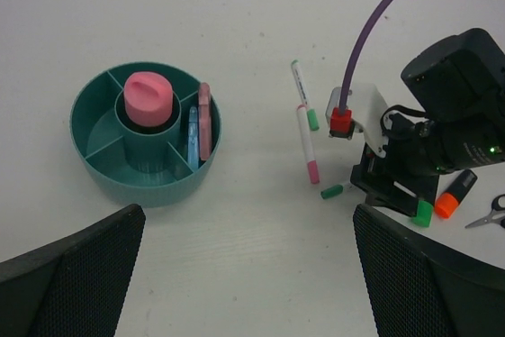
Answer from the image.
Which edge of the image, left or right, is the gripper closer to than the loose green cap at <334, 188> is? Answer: left
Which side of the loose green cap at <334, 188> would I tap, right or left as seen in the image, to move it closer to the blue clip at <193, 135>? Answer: right
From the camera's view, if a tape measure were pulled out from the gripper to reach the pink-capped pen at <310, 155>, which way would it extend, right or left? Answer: right
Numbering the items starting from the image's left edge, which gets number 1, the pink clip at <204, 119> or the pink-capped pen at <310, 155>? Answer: the pink clip
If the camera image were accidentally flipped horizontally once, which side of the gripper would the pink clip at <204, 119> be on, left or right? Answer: right
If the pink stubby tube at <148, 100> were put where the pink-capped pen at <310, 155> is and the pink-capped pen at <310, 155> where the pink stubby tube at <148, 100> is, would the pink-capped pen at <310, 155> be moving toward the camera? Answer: yes
